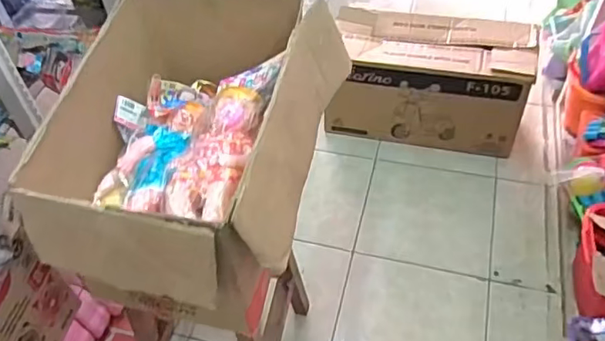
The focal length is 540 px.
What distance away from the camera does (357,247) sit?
5.483ft

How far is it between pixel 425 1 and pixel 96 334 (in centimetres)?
210.5

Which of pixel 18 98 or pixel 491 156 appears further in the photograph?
pixel 491 156

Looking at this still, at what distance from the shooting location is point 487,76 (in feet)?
5.390

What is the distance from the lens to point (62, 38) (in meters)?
1.381

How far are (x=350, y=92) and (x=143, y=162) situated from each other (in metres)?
1.106

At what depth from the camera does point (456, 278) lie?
5.248 ft

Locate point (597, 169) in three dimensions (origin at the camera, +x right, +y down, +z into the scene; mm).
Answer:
(749, -2, 1455)

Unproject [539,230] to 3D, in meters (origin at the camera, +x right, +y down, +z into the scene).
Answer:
(0.706, 0.180, 1.686)

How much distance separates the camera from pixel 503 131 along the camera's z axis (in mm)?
1741

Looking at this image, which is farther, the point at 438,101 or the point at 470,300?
the point at 438,101

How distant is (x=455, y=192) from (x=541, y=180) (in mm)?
282

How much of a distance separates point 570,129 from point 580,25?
1.206 ft

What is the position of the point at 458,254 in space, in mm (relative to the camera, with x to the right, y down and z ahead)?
(458, 248, 1641)

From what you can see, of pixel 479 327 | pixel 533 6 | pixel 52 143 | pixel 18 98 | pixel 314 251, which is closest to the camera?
pixel 52 143

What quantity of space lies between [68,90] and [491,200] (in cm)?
138.3

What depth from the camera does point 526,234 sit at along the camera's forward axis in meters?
1.683

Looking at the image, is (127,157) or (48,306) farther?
(48,306)

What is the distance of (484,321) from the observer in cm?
151.2

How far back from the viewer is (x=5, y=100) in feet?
3.942

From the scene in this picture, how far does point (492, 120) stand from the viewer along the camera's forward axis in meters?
1.730

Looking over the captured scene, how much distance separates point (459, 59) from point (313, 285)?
802 millimetres

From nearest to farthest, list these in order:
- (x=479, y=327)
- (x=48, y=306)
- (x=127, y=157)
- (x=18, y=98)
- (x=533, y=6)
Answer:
(x=127, y=157), (x=48, y=306), (x=18, y=98), (x=479, y=327), (x=533, y=6)
